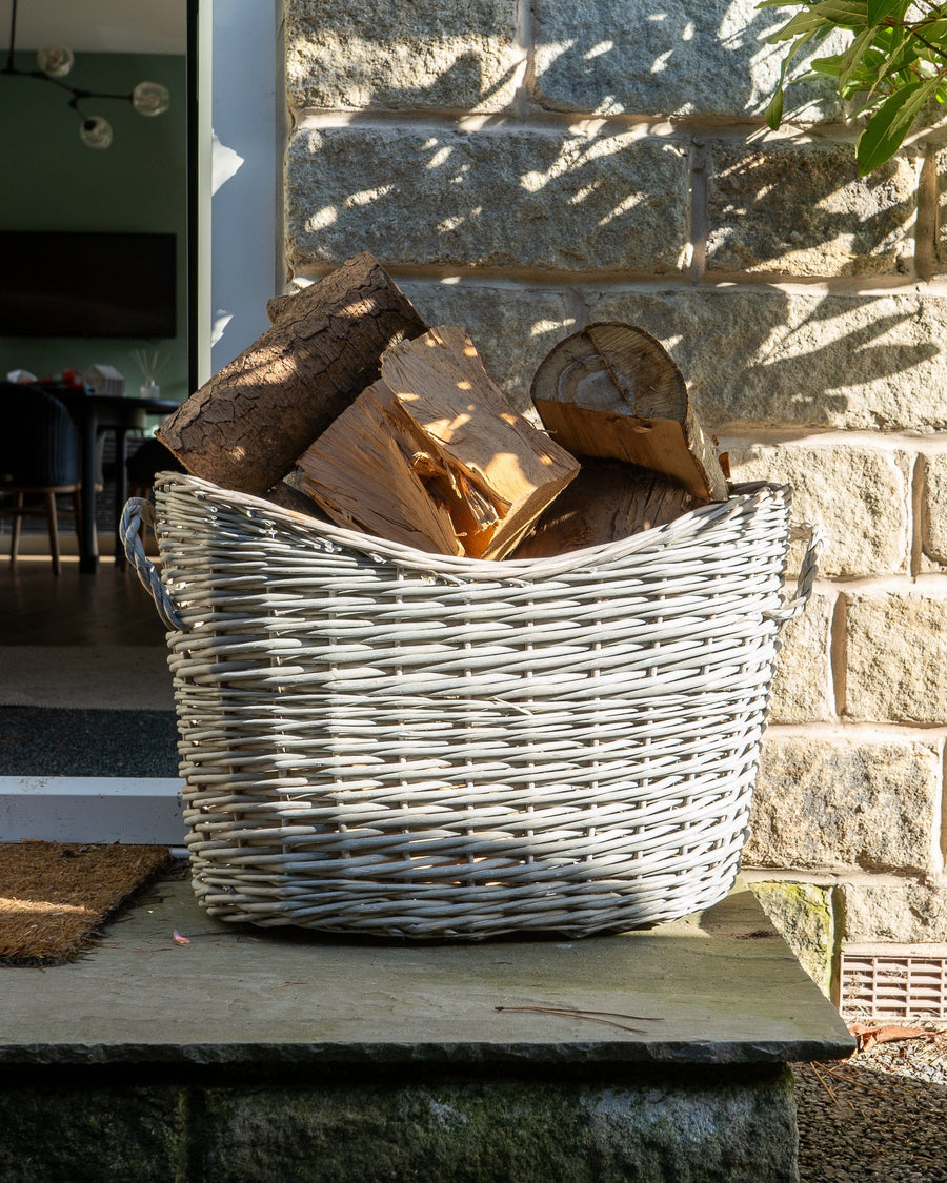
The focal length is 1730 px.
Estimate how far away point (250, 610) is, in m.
1.618
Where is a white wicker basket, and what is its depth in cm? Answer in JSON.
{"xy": [464, 715], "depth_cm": 160.8}
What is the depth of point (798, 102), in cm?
204.7
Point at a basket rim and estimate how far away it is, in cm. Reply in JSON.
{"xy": [481, 567], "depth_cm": 160.1}
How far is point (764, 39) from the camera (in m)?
2.045
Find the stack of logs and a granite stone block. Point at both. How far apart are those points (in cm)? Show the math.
Stack of logs: at (447, 429), depth ≈ 162.6 cm
Granite stone block: at (485, 198), depth ≈ 203.0 cm
Difference across the image ≈ 31.3 cm
Depth difference = 203.0 − 162.6 = 40.4 cm
Distance = √(difference across the image² + depth difference²) = √(31.3² + 40.4²) = 51.1 cm
